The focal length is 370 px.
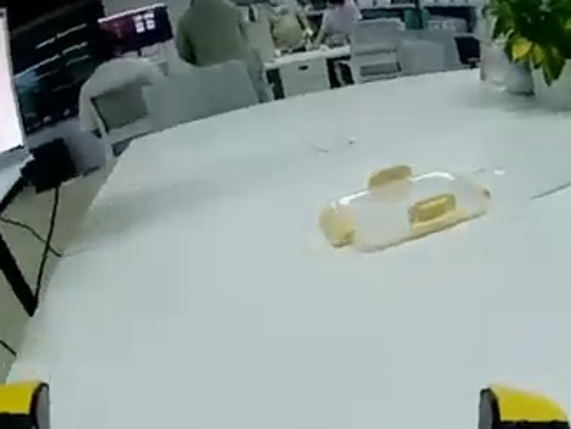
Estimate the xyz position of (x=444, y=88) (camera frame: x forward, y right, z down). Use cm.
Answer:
(98.9, 47.7, -37.6)

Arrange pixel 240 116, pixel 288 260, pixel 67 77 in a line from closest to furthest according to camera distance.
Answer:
1. pixel 288 260
2. pixel 240 116
3. pixel 67 77

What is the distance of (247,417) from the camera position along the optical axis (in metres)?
0.219

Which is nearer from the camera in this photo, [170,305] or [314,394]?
[314,394]

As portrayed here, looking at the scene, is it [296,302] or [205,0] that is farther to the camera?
[205,0]

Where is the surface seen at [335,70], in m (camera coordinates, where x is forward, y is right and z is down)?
(3.259, 0.476, -1.342)

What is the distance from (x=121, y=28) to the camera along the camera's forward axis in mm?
2780

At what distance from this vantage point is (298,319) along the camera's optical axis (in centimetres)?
29.7

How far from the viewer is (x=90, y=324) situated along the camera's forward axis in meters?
0.332

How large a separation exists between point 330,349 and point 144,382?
149mm

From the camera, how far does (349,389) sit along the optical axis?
0.739 ft

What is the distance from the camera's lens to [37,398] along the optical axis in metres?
0.078

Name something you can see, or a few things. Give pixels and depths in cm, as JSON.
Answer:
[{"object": "white table", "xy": [239, 363], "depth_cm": 26.4}, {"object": "potted plant", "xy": [556, 30], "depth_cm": 58.1}, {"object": "stand", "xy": [11, 268], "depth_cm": 56.7}]

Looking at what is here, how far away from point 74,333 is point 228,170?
0.406m

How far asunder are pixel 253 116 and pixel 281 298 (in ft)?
2.673

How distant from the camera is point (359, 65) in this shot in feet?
9.698

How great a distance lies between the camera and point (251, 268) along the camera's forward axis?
0.375m

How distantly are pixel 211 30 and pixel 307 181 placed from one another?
7.693ft
